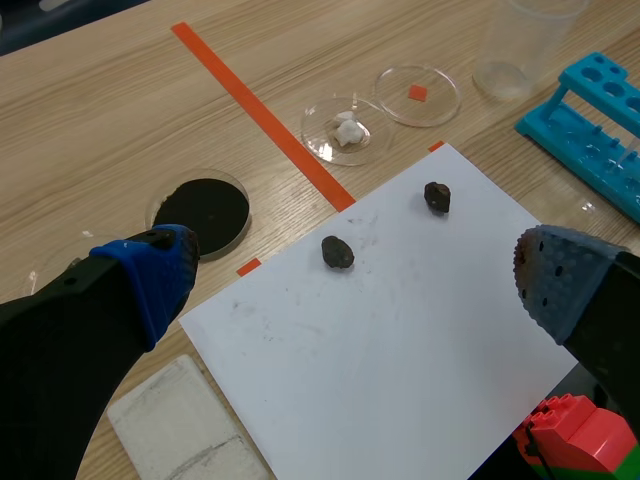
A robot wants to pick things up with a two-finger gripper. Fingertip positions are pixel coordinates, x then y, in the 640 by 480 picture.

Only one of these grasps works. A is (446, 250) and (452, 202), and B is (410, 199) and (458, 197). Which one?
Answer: B

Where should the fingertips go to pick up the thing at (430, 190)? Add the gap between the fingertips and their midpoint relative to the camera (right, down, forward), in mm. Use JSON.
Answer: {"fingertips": [[410, 191], [460, 212]], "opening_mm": 48, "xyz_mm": [100, -41, 352]}

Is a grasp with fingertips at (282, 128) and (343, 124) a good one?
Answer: No

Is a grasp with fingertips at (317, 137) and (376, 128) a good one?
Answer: Yes

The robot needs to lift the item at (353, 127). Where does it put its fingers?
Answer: [[319, 137], [373, 126]]

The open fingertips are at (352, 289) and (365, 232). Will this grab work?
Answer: No

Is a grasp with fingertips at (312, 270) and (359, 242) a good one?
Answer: Yes

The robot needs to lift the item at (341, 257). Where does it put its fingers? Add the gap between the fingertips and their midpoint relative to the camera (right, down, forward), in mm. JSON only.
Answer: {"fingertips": [[309, 251], [366, 258]], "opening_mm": 48, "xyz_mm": [12, 7, 326]}

